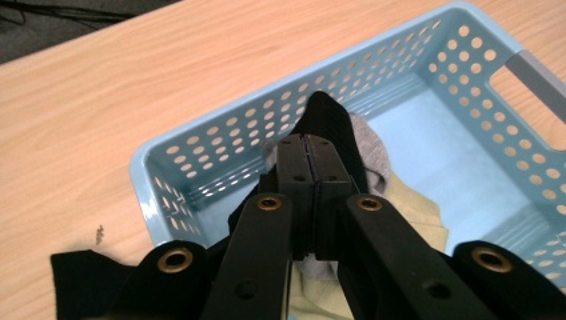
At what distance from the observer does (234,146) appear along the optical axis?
0.24 meters

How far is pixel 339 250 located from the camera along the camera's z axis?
85 mm

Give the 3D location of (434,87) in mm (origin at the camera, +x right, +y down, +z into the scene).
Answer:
(156, -75, 297)

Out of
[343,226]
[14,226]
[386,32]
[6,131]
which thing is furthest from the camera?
[6,131]

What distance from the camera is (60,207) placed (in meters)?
0.25

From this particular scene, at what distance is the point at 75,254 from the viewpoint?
0.23 m

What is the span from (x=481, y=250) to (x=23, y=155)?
354 millimetres

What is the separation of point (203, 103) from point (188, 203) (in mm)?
107

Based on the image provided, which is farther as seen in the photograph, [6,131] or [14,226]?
[6,131]

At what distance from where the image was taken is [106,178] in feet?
0.86

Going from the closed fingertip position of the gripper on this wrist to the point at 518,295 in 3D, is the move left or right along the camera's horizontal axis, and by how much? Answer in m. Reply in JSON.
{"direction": "right", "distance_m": 0.032}

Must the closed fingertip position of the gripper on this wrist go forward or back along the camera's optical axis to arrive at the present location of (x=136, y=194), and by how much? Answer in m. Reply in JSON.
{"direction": "forward", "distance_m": 0.063}

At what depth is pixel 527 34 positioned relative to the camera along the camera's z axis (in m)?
0.34

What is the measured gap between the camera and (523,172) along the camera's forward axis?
0.26 meters

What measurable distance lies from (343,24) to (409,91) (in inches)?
4.41

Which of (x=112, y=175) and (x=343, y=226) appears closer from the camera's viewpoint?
(x=343, y=226)

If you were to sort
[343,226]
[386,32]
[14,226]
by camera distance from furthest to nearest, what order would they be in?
1. [14,226]
2. [386,32]
3. [343,226]

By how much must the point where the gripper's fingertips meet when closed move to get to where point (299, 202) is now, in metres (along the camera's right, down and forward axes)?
(-0.005, 0.010, -0.026)

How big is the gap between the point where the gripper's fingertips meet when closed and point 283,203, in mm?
38

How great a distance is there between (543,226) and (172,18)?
0.43 m

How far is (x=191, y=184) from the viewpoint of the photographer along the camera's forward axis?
25.3 centimetres

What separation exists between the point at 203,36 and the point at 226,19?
0.117ft

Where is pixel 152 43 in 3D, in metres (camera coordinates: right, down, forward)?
(-0.145, -0.131, 0.321)

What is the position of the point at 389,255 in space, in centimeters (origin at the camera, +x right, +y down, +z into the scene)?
(2.1, 1.9, 5.8)

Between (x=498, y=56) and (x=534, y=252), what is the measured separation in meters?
0.17

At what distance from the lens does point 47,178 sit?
26.2 centimetres
